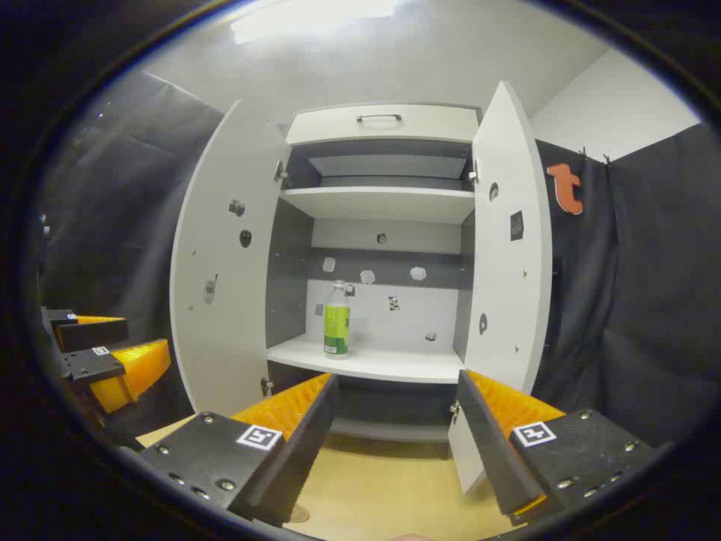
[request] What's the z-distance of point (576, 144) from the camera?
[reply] approximately 839 millimeters
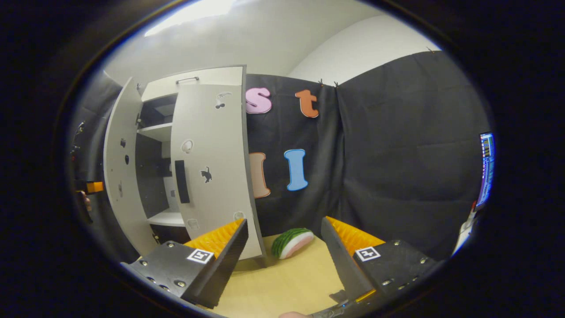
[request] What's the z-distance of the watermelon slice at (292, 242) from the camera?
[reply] approximately 708 millimeters
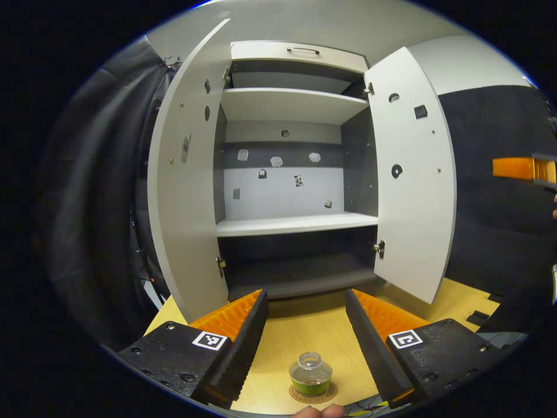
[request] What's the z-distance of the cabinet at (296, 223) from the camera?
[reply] approximately 507 millimeters
